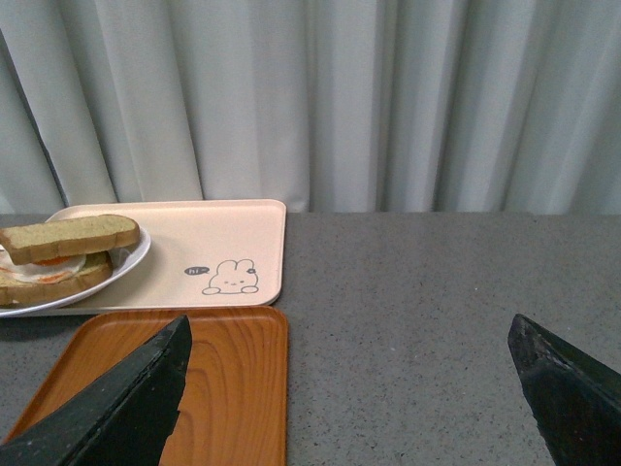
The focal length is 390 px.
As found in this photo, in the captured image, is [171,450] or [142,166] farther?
[142,166]

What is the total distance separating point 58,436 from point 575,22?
0.69m

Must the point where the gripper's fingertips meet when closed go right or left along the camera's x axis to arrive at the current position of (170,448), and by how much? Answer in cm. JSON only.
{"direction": "left", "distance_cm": 12.0}

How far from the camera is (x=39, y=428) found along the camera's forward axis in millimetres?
63

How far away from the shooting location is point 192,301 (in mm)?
458

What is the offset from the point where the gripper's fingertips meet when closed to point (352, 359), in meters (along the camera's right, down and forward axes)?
(0.033, 0.098, 0.280)

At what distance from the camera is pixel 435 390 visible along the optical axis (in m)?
0.35

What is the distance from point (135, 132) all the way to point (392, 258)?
1.372ft

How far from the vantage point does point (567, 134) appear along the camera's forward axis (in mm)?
588

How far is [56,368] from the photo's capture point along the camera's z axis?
1.199 ft

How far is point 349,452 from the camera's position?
0.30 metres

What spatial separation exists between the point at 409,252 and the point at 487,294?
118 mm

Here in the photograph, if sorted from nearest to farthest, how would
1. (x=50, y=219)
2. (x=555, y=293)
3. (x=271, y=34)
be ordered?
(x=555, y=293) → (x=271, y=34) → (x=50, y=219)

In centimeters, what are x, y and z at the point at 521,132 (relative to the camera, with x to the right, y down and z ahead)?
(33.6, -16.8, 61.4)

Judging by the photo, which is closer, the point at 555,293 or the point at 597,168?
the point at 555,293

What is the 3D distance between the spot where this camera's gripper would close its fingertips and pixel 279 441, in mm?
249

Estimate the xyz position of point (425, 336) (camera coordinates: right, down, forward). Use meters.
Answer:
(0.120, 0.104, 0.406)

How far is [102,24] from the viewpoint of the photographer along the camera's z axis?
485 millimetres

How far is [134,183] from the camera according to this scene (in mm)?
642

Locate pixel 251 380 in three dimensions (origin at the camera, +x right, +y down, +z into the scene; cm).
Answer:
(-5.5, 13.3, 35.8)

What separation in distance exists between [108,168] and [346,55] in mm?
424

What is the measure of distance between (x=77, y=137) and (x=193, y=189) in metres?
0.19

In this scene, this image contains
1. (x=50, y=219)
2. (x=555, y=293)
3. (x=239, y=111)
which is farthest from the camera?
(x=50, y=219)

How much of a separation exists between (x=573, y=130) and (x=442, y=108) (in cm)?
20.4

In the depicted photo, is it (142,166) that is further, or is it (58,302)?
(142,166)

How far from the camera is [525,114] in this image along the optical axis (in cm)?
59.0

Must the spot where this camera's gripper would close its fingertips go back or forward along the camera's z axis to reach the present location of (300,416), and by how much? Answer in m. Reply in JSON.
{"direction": "forward", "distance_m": 0.228}
